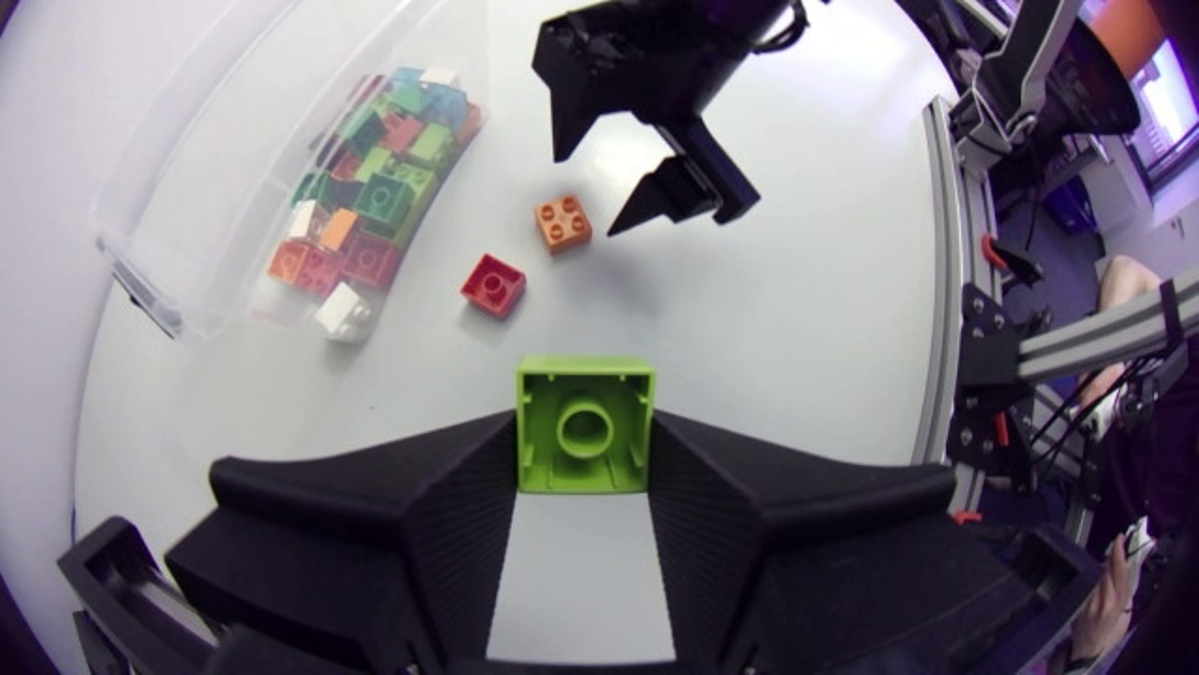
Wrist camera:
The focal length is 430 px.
* **closer to viewer the green duplo brick at (585,394) vs the container:** green duplo brick
* **the orange brick at (559,216) width estimate (cm):** 3.2
